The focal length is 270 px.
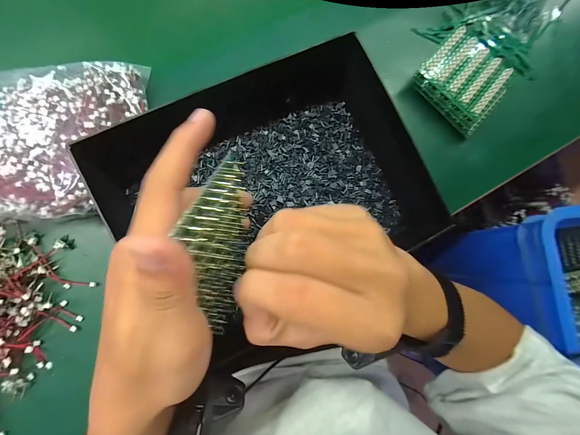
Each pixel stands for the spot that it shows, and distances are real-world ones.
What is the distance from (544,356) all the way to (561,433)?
2.37 inches

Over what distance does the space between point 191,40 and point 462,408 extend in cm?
76.0

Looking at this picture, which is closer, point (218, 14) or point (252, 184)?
point (252, 184)

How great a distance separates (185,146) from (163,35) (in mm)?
604

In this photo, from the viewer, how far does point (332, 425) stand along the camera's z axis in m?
0.30

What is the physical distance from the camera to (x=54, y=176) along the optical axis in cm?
23.3

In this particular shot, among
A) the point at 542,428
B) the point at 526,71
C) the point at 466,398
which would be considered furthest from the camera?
the point at 526,71

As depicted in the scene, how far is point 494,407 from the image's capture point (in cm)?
22.7

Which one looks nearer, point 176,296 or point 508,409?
point 176,296

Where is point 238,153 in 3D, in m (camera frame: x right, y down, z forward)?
(-0.047, -0.059, 0.249)

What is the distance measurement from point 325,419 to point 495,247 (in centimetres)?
39.0

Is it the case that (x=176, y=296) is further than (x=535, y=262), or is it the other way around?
(x=535, y=262)

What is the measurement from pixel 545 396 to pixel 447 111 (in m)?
0.29

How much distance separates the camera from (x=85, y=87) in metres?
0.24

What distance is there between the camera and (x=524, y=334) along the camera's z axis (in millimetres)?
251

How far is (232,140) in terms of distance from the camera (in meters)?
0.25

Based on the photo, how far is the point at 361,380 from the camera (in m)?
0.32

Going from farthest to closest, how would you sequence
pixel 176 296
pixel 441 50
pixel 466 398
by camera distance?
pixel 441 50, pixel 466 398, pixel 176 296

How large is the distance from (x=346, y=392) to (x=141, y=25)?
73.0 centimetres

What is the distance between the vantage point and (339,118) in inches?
10.79

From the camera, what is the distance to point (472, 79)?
311 mm

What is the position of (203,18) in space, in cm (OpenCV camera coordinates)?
(-18.4, -42.4, 58.2)

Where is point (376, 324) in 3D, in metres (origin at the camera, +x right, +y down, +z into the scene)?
(0.035, 0.043, 0.110)
